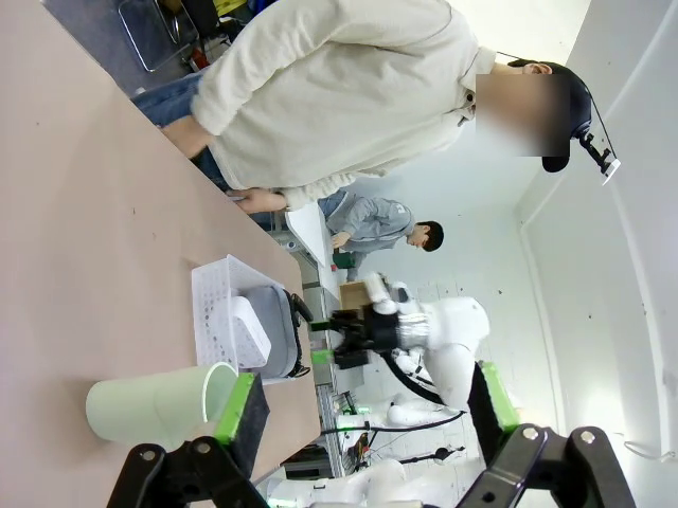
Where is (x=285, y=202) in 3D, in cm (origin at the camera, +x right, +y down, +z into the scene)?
(-13.5, -14.4, 95.1)

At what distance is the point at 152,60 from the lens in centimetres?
164.1

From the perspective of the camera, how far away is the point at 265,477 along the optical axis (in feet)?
3.08

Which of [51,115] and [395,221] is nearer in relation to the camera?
[51,115]

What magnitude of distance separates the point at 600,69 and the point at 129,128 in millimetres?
2434

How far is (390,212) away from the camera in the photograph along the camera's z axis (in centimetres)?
253.4

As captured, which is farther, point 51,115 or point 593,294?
point 593,294

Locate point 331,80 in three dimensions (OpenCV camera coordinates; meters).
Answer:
(-0.015, -0.335, 0.665)

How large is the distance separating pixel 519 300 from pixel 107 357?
3555 millimetres

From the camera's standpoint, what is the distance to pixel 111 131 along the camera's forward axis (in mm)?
433

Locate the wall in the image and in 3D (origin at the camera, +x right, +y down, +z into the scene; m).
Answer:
(625,318), at (1.795, 0.364, 1.917)

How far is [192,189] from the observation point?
648 mm

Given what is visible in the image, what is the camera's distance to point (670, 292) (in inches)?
58.25

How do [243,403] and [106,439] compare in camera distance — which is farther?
[106,439]

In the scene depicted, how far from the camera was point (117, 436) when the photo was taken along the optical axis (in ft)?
1.02

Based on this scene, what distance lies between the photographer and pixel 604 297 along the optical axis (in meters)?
2.16

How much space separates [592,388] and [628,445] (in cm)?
59.6

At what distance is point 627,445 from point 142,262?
2838mm
